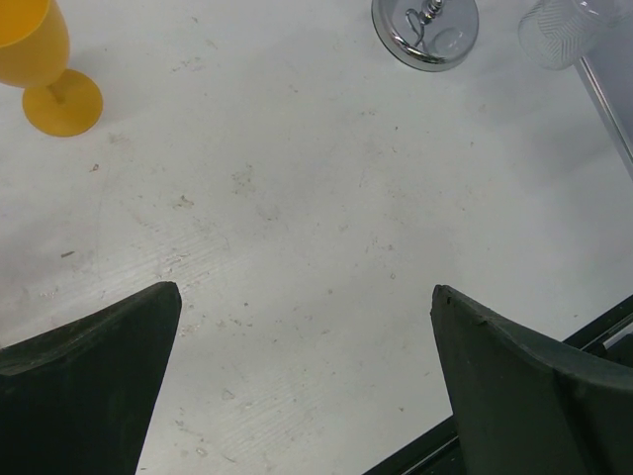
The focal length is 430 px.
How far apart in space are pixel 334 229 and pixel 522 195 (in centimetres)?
26.6

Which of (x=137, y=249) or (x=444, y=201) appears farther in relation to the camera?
(x=444, y=201)

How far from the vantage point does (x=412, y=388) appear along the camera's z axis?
19.26 inches

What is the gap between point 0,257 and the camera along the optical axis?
1.354 feet

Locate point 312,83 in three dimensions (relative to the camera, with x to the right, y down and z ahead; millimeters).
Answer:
(-5, -185, 518)

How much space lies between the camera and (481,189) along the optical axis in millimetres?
551

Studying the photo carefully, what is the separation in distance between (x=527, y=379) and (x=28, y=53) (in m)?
0.37

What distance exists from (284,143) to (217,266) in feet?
0.53

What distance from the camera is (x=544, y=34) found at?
38.1 cm

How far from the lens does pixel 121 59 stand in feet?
1.54

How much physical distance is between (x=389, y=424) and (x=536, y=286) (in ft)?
0.86

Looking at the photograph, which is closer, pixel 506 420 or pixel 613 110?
pixel 506 420

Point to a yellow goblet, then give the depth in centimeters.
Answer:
[13,51], 29.7 centimeters

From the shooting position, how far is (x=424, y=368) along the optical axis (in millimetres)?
496

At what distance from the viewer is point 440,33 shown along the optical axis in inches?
21.84

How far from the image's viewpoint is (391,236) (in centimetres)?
51.2

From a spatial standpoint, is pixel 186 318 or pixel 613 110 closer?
pixel 186 318

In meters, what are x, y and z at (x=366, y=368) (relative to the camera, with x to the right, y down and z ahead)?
(0.057, 0.148, 0.480)
